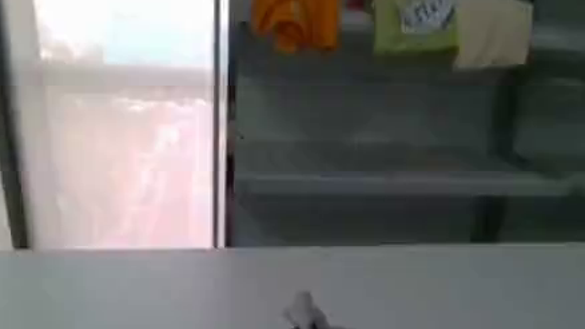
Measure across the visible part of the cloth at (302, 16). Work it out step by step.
True span ≈ 18.3 cm
Edges: (251, 16), (339, 16)
Span in pixels = 339 − 251 = 88 px
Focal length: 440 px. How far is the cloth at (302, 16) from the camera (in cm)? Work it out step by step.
Depth = focal length × true span / span in pixels = 440 × 18.3 / 88 = 91.5 cm
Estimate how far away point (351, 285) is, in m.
0.428
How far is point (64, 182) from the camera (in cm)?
153.8
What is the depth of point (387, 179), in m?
1.077
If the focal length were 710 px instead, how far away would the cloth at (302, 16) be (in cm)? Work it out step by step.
Depth = focal length × true span / span in pixels = 710 × 18.3 / 88 = 147.6 cm
